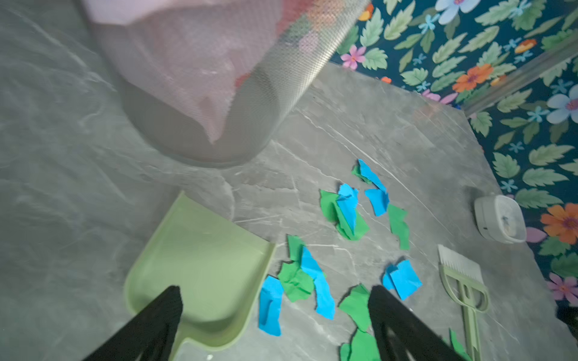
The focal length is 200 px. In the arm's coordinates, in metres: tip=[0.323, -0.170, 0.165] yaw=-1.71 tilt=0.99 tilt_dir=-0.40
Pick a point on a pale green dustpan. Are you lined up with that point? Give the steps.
Pale green dustpan: at (200, 256)
Where the gripper would land if it went straight down: (222, 296)
Offset right in the picture ≈ -0.030 m
Offset up in the picture ≈ 0.038 m
Picture right, in the arm's axes = (cos(yaw), sin(yaw)) = (cos(-1.71), sin(-1.71)) = (-0.139, -0.990)
Picture up, in the arm's axes = (-sin(yaw), cos(yaw)) = (0.990, -0.139)
Move = offset right · picture right + offset up · picture up = -0.030 · (-0.139, -0.990) + 0.038 · (0.990, -0.139) = (0.042, 0.024) m
New position = tip + move = (0.323, -0.170) + (0.042, 0.024) = (0.365, -0.146) m
Length of the move = √(0.042² + 0.024²) = 0.048 m
Lined up (within 0.02 m)? 0.048 ≥ 0.02, so no
